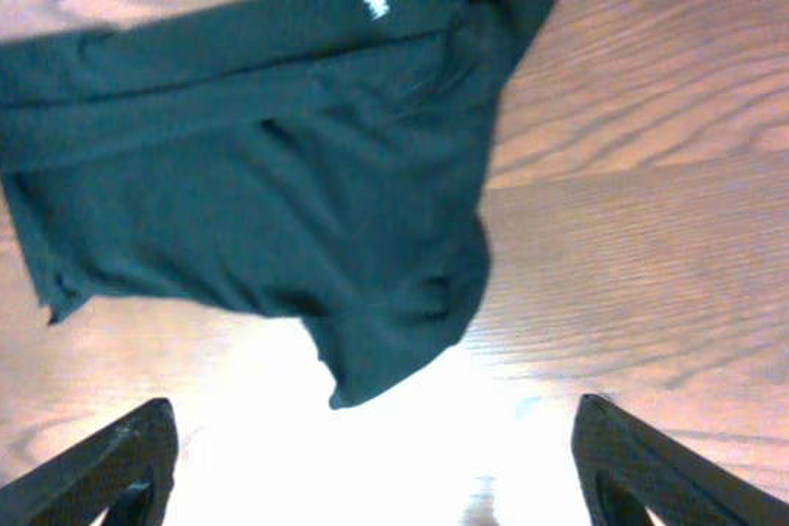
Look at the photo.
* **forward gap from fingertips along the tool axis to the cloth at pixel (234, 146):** 37.9 cm
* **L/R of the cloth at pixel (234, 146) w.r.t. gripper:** Left
